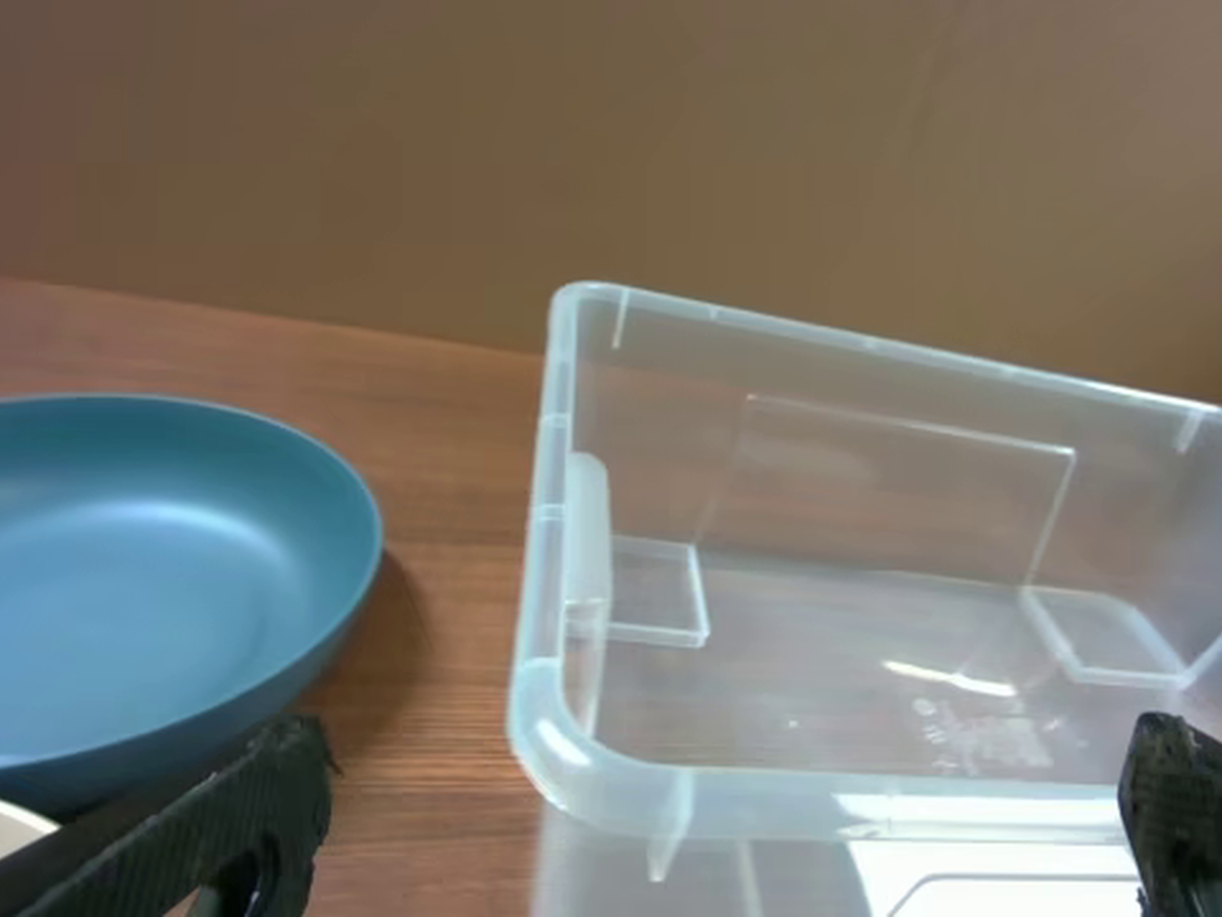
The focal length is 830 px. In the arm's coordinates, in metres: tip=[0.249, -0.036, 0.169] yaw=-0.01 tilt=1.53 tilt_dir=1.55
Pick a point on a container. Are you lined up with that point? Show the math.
Container: at (899, 556)
Spot straight below the gripper: below the image
Error right in the image: about 0.142 m
Error up in the image: about 0.315 m
Image right, in the arm's axes = (cos(yaw), sin(yaw)) = (cos(-0.01), sin(-0.01)) = (1.000, -0.010)
Image up, in the arm's axes = (-sin(yaw), cos(yaw)) = (0.010, 1.000)
Move = error right * image right + error up * image up = 0.142 * (1.000, -0.010) + 0.315 * (0.010, 1.000) = (0.145, 0.314) m
Target = tip + move = (0.249, -0.036) + (0.145, 0.314) = (0.394, 0.278) m
Length of the move = sqrt(0.145^2 + 0.314^2) = 0.346 m
Lined up (within 0.02 m)? 0.346 >= 0.02, so no
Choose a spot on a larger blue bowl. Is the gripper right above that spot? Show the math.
Larger blue bowl: at (148, 533)
Spot straight below the gripper: below the image
Error right in the image: about -0.208 m
Error up in the image: about 0.223 m
Image right, in the arm's axes = (cos(yaw), sin(yaw)) = (cos(-0.01), sin(-0.01)) = (1.000, -0.010)
Image up, in the arm's axes = (-sin(yaw), cos(yaw)) = (0.010, 1.000)
Move = error right * image right + error up * image up = -0.208 * (1.000, -0.010) + 0.223 * (0.010, 1.000) = (-0.206, 0.225) m
Target = tip + move = (0.249, -0.036) + (-0.206, 0.225) = (0.043, 0.189) m
Length of the move = sqrt((-0.206)^2 + 0.225^2) = 0.305 m
Lined up (within 0.02 m)? 0.305 >= 0.02, so no
